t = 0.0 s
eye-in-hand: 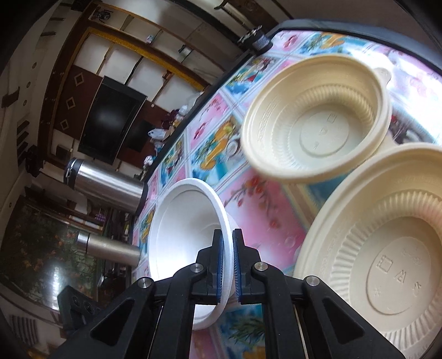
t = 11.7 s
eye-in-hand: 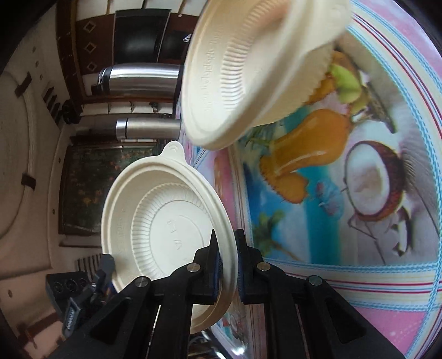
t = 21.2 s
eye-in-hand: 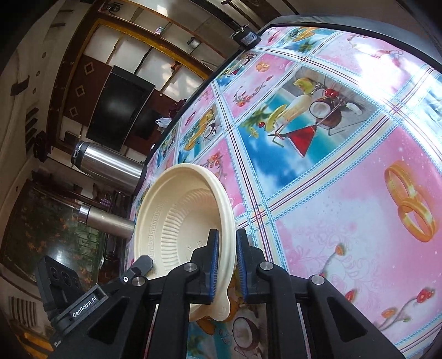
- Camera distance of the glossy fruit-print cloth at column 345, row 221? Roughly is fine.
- 8 centimeters.
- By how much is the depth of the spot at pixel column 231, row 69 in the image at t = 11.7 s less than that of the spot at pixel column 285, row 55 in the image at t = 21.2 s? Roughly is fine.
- 7 centimeters.
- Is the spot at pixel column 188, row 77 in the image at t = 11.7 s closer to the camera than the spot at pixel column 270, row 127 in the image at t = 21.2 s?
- Yep.
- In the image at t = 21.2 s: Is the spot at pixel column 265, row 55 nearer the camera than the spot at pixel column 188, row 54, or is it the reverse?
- The spot at pixel column 265, row 55.
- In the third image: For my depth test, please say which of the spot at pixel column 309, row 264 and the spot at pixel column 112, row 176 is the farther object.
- The spot at pixel column 112, row 176.
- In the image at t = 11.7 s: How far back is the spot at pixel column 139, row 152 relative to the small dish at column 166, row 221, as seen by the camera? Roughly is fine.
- 297 centimeters.
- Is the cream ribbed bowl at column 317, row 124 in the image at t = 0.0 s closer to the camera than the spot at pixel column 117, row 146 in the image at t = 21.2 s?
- Yep.
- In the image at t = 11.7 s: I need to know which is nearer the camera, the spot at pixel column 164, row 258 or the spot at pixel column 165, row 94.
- The spot at pixel column 164, row 258.
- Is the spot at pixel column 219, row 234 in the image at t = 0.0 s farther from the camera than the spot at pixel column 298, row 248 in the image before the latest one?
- Yep.
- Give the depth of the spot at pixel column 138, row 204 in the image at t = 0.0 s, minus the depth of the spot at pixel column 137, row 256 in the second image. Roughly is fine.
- 35 centimeters.
